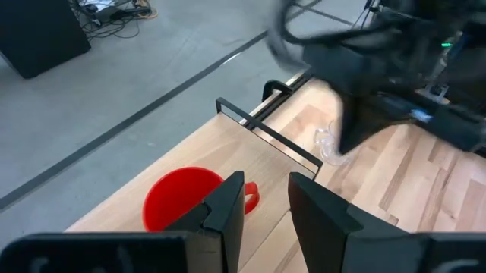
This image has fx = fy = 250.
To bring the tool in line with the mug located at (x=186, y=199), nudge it left.
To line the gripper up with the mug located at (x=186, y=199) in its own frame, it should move 3.1 in to the left and 4.2 in down.
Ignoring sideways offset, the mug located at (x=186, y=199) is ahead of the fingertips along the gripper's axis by 5.8 in.
